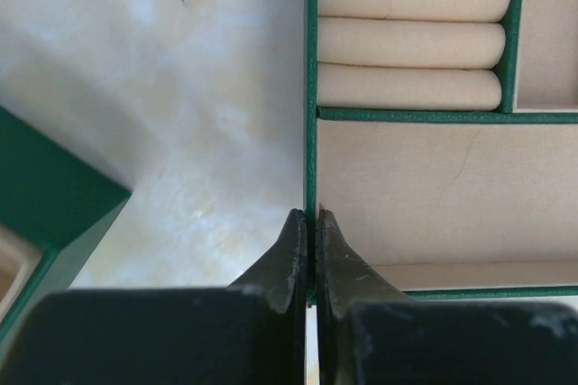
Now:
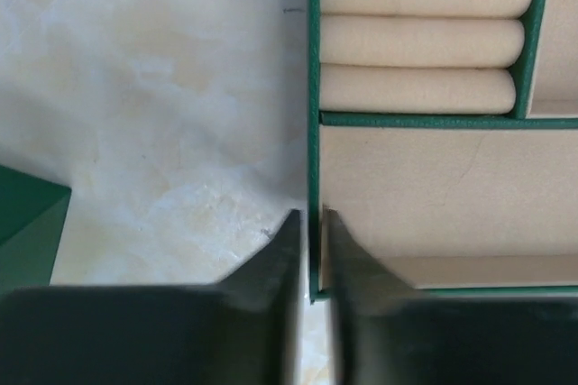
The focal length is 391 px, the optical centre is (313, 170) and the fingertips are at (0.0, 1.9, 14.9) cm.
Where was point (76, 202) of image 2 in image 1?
[131, 205]
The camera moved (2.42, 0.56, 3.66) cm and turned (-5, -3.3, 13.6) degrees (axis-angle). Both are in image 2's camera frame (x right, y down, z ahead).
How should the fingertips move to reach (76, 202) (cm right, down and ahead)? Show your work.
In image 1: (131, 205)
Lens distortion: small
With the camera's turn undone = (131, 205) rotated by (5, 3.3, -13.6) degrees = (168, 208)
Disparity in x = 168 - 76 = 92 px
Pixels from centre = 168 - 313 = -145 px
Depth = (focal length × move right - pixels from centre × move ahead) / disparity = (391 × 2.42 - (-145) × 3.66) / 92 = (946.22 - (-530.7)) / 92 = 1476.92 / 92 = 16.1 cm
Right of the camera = (x - centre x) × depth / focal length = (76 - 313) × 16.1 / 391 = -9.8 cm
Down from the camera = (y - centre y) × depth / focal length = (202 - 170) × 16.1 / 391 = 1.3 cm
Offset = (right, down, depth) - fingertips = (-9.8, 1.3, 16.1) - (0.0, 1.9, 14.9) = (-9.8, -0.6, 1.2) cm
Between the fingers? no
